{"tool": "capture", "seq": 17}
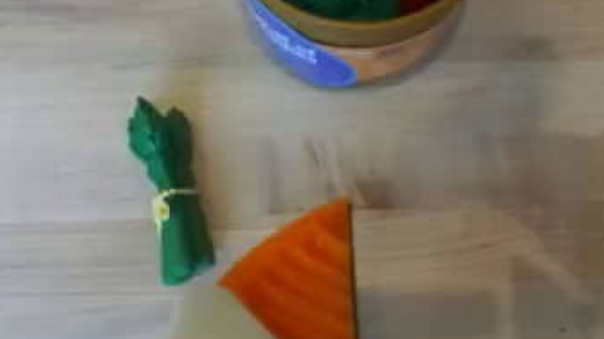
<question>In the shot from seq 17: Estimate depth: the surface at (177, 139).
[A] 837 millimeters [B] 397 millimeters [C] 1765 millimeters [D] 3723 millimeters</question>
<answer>B</answer>
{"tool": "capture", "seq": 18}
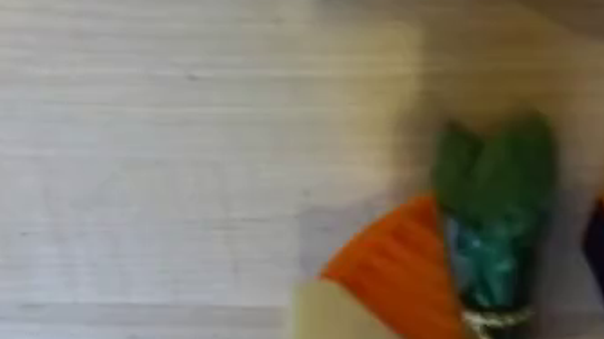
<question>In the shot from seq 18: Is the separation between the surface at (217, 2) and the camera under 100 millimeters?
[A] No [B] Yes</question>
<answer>A</answer>
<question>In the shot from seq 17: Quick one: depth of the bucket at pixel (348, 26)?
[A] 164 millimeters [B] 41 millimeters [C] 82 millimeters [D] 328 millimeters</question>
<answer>D</answer>
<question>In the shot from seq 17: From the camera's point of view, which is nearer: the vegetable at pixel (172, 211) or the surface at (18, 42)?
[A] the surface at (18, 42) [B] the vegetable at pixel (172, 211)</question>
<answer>B</answer>
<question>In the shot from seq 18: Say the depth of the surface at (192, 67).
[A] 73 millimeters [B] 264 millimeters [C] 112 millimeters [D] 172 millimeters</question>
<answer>D</answer>
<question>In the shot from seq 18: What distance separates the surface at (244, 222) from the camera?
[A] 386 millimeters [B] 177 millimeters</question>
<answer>B</answer>
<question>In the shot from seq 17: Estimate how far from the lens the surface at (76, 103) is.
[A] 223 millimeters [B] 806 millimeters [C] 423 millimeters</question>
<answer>C</answer>
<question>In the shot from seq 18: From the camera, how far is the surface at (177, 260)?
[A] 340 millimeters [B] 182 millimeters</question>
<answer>B</answer>
